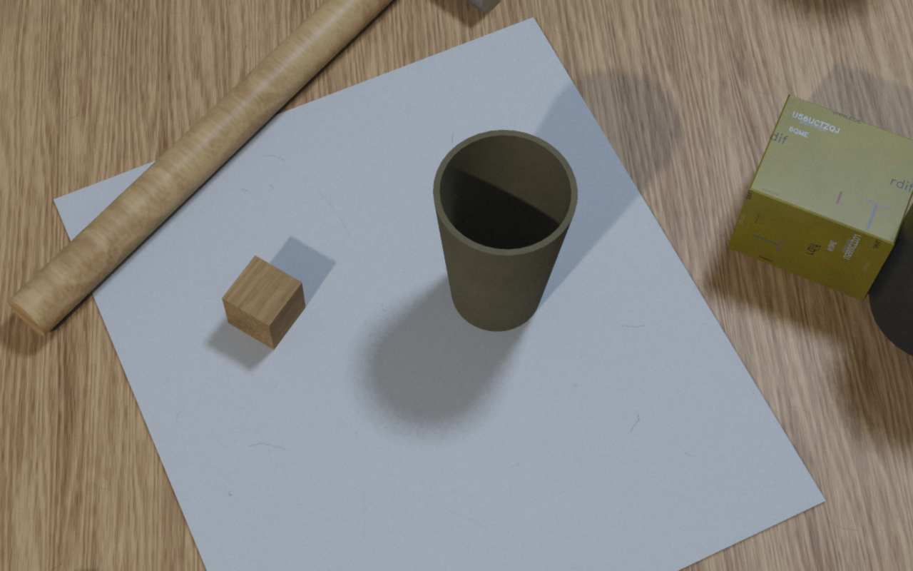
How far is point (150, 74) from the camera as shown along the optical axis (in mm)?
859

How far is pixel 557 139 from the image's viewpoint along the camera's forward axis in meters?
0.844

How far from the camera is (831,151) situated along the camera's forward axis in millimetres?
772

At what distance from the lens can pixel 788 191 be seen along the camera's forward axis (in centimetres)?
76.1

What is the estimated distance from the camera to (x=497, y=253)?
2.287 ft

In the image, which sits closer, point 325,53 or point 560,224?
point 560,224

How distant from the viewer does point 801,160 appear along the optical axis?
30.30 inches

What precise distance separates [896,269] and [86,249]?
1.309 ft

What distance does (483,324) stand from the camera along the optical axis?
2.573ft

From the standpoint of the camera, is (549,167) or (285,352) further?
(285,352)

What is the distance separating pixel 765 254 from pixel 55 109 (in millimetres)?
387

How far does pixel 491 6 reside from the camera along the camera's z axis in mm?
879

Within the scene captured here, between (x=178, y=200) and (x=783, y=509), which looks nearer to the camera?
(x=783, y=509)

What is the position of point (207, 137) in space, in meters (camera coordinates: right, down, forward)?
(-0.129, -0.077, 0.812)

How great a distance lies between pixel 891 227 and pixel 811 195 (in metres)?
0.041

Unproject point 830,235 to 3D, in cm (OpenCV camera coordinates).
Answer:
(18.3, -2.5, 76.6)

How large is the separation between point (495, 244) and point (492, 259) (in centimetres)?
9.9
